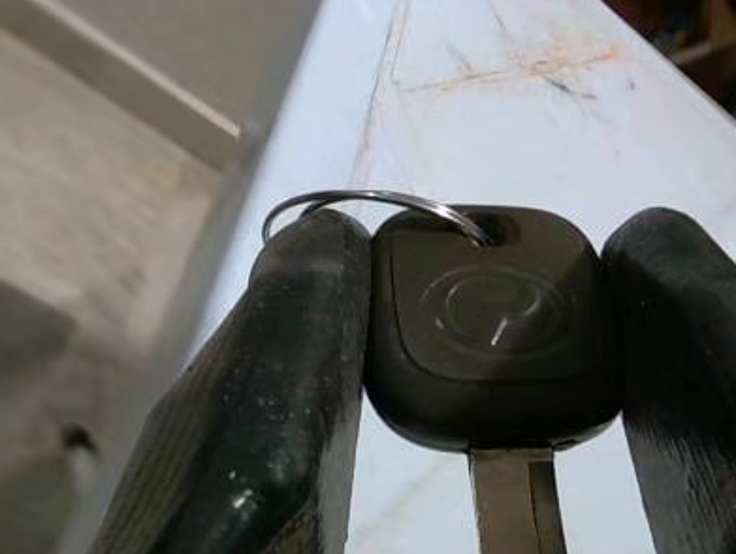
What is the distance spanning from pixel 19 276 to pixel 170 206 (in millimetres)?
222

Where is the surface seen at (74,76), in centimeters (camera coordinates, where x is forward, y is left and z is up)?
(105.4, 40.5, 27.8)

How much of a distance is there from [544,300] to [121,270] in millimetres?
943

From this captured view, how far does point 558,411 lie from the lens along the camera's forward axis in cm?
8.7

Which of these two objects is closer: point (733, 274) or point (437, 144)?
point (733, 274)

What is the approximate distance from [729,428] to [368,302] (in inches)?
1.69

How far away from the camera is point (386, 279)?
0.096 metres

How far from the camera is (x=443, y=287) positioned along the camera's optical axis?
95 millimetres

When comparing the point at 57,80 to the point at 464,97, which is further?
the point at 57,80

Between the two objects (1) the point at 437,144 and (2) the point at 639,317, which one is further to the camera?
(1) the point at 437,144

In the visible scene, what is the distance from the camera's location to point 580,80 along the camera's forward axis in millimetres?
380

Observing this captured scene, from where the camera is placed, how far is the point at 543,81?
13.86 inches

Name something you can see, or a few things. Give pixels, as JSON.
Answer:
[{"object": "ring", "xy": [369, 206]}]

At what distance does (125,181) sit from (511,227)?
1001 mm

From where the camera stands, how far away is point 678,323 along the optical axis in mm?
73

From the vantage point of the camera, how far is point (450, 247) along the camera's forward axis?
99 millimetres

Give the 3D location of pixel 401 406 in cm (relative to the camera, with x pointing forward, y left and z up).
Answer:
(8.8, -0.4, -1.4)

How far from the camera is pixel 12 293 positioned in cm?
89.8
